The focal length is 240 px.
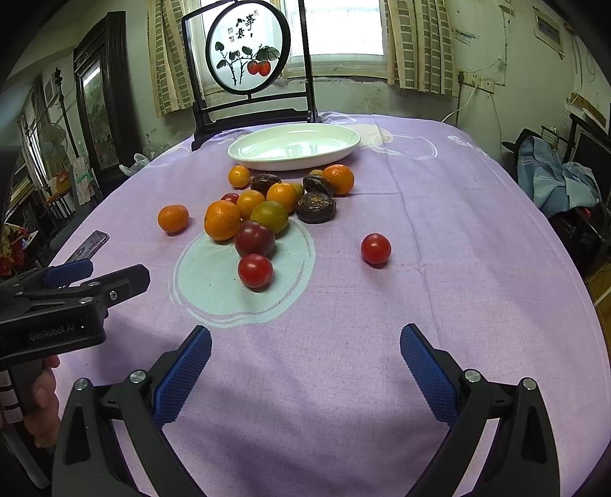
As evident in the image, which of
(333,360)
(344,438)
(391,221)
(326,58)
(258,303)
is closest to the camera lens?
(344,438)

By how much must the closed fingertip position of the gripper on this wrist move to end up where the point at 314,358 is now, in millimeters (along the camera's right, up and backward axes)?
(4, -33, -26)

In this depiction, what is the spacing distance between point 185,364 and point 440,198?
33.2cm

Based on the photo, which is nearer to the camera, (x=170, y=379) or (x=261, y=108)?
(x=170, y=379)

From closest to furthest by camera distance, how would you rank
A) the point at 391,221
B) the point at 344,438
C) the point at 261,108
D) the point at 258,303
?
the point at 344,438 → the point at 258,303 → the point at 391,221 → the point at 261,108

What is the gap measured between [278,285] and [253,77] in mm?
575

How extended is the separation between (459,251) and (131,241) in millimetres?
435

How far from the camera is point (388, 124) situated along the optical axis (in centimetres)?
51.8

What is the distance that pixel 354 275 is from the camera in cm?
20.6

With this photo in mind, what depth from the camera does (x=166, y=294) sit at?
0.208 m

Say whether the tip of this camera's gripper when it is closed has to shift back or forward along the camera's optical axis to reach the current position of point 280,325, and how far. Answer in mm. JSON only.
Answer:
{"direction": "forward", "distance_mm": 48}

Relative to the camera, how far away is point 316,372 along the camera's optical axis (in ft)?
0.486

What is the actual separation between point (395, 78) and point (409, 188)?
86.9 centimetres

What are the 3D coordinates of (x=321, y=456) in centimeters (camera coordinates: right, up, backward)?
(0.9, -11.9, -10.6)

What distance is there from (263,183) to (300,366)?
0.713 ft

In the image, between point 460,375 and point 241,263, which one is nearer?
point 460,375

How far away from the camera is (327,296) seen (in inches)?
7.60

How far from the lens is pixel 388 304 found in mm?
180

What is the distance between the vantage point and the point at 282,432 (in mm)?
119

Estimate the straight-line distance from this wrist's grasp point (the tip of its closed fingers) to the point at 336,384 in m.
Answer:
0.051

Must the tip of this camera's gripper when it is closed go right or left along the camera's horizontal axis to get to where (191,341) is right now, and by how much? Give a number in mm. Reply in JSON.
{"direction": "left", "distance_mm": 51}

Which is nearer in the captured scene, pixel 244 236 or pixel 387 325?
pixel 387 325

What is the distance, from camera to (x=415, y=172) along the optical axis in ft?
1.100

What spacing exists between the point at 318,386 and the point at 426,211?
9.32 inches

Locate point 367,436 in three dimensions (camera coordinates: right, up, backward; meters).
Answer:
(0.037, -0.109, -0.112)

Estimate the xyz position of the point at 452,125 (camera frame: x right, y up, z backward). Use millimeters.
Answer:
(744, 685, -884)

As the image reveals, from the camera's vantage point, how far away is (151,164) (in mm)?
511
